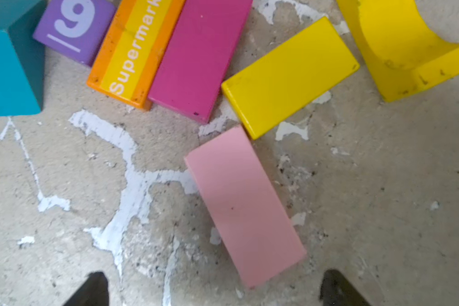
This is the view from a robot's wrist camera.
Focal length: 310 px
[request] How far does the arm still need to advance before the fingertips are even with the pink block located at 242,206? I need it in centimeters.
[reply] That'd be 4.1 centimeters.
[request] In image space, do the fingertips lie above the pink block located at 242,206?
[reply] No.
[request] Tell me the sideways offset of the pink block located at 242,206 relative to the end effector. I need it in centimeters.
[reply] My estimate is 1.4 centimeters to the right.
